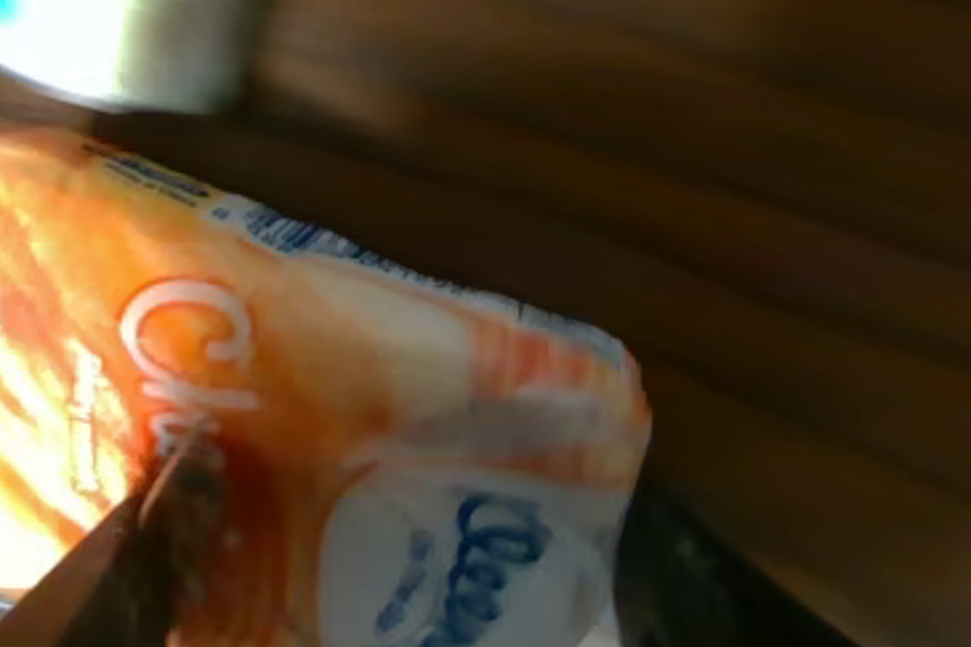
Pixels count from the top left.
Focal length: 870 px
1. Tell me the distance between the camera and the orange packet at x=246, y=469.
86 millimetres
2. To center the orange packet at x=246, y=469 on the gripper's axis, what sideways and vertical motion is required?
12 millimetres left, then 15 millimetres up
